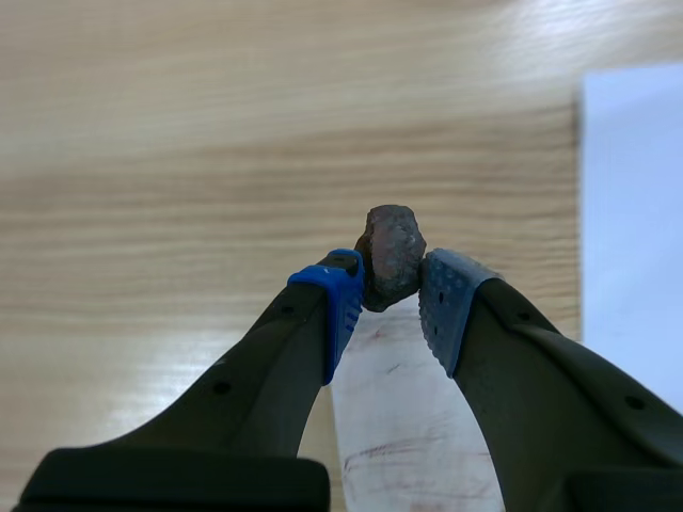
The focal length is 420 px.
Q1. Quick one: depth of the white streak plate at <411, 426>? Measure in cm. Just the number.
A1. 16.6

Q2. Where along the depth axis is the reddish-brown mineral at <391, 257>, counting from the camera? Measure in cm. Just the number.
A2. 14.3

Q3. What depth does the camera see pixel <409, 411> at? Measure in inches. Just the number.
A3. 6.5

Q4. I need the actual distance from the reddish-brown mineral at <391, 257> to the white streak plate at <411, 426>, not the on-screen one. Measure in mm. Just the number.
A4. 71

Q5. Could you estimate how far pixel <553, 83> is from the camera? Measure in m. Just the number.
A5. 0.144

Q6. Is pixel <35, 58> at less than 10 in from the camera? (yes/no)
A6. yes

